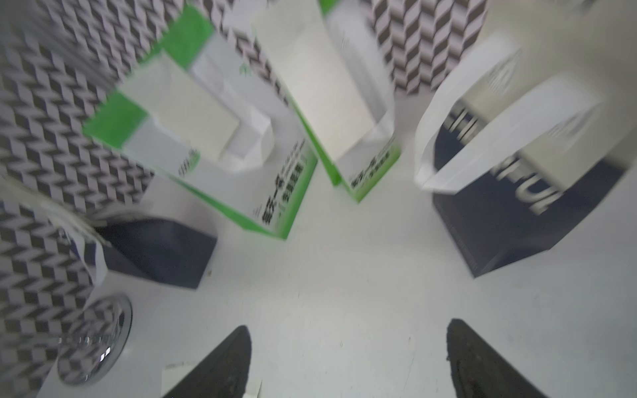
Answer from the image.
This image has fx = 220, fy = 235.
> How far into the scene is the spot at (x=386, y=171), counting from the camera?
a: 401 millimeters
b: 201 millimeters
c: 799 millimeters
a
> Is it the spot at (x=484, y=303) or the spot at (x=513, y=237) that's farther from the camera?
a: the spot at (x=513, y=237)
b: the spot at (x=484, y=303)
b
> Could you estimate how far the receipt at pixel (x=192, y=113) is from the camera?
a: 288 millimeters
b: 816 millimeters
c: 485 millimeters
a
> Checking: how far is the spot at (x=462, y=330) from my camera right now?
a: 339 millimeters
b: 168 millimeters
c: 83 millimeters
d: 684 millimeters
c
